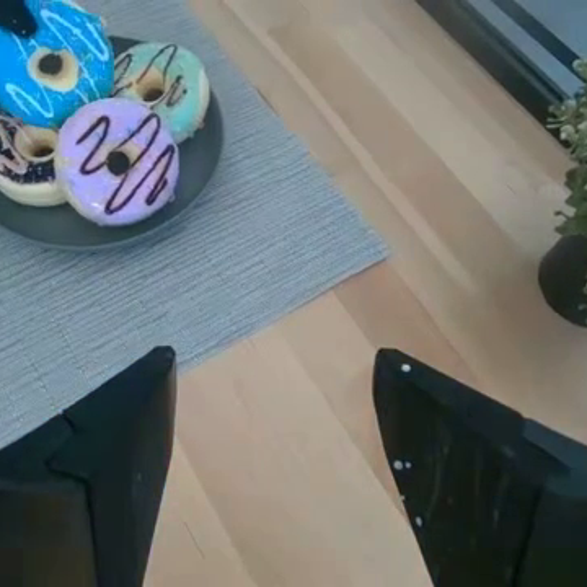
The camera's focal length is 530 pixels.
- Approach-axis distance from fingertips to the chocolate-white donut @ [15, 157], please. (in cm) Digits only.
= 27.3
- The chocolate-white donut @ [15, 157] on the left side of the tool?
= yes
